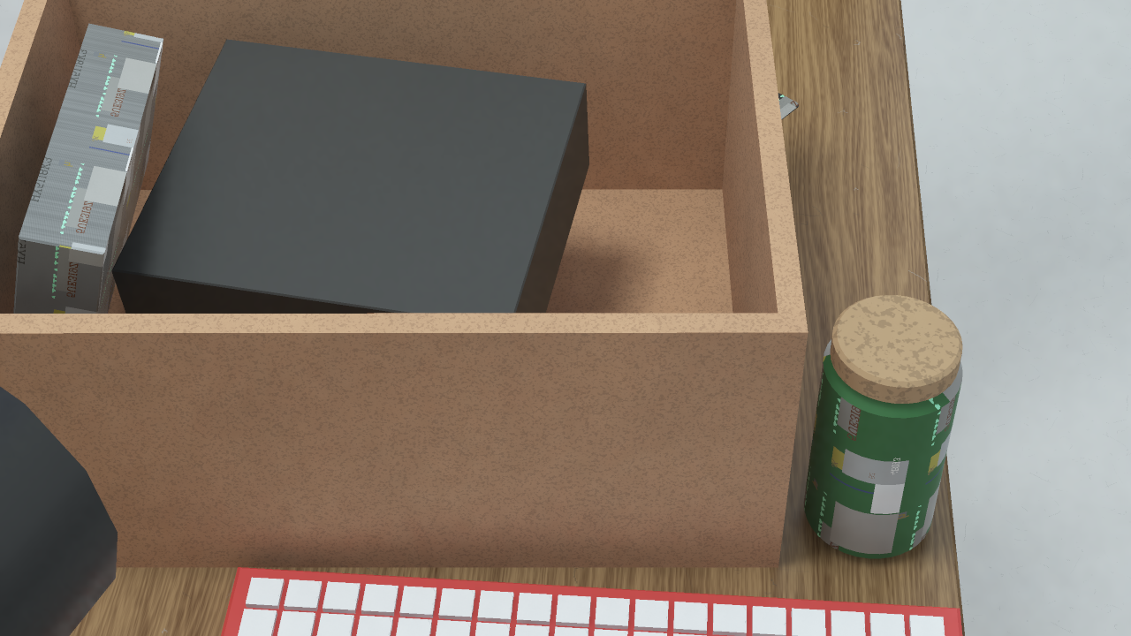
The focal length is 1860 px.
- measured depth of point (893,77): 1.23 metres
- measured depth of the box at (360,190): 0.94 metres
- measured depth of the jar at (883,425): 0.87 metres
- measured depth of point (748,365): 0.84 metres
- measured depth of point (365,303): 0.89 metres
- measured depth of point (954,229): 2.39 metres
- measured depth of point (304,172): 0.95 metres
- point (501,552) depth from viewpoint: 0.94 metres
